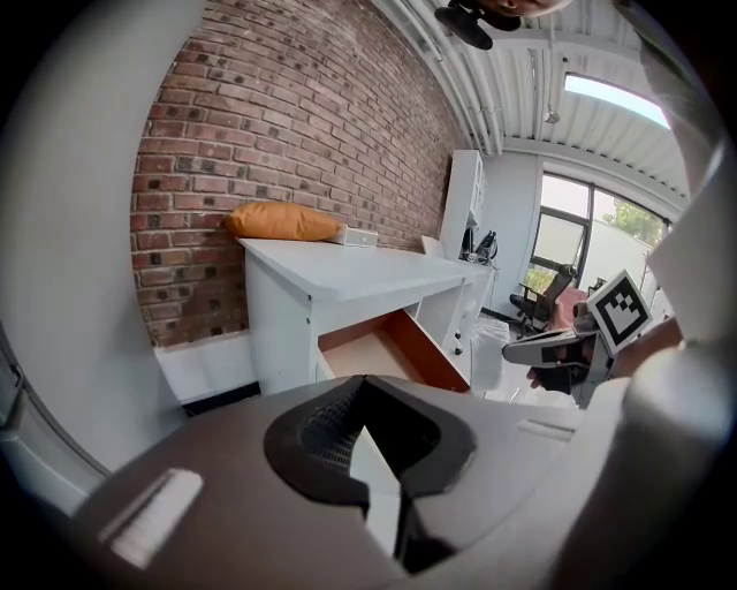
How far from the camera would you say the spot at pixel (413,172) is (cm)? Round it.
115

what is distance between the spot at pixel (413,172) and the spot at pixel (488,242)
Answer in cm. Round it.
125

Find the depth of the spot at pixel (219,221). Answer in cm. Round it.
46

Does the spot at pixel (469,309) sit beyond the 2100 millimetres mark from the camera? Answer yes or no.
No

